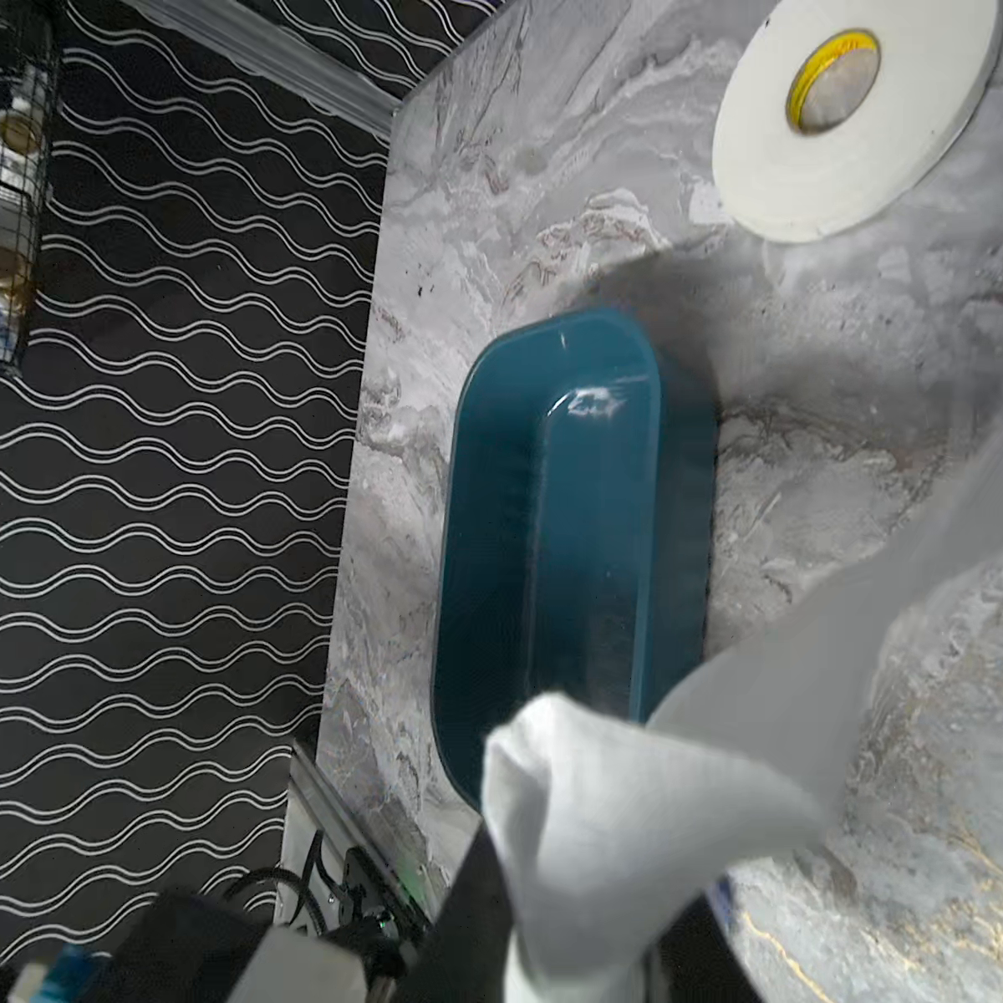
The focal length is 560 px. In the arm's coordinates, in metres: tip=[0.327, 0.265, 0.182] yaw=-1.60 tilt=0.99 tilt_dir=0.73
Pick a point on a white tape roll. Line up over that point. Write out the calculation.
White tape roll: at (801, 185)
Where the gripper would land: (583, 811)
Gap right in the picture: about -0.022 m (measured in the arm's xy plane; from this camera angle, the point appears right of the landing spot)
Gap up in the picture: about 0.208 m
Picture right, in the arm's axes = (cos(yaw), sin(yaw)) = (cos(-1.60), sin(-1.60)) = (-0.029, -1.000)
Picture up, in the arm's axes = (-sin(yaw), cos(yaw)) = (1.000, -0.029)
Move = gap right * picture right + gap up * picture up = -0.022 * (-0.029, -1.000) + 0.208 * (1.000, -0.029) = (0.209, 0.016) m
Target = tip + move = (0.327, 0.265) + (0.209, 0.016) = (0.536, 0.281) m
Length of the move = sqrt(0.209^2 + 0.016^2) = 0.210 m
Lined up before moving (within 0.02 m)? 0.210 >= 0.02, so no
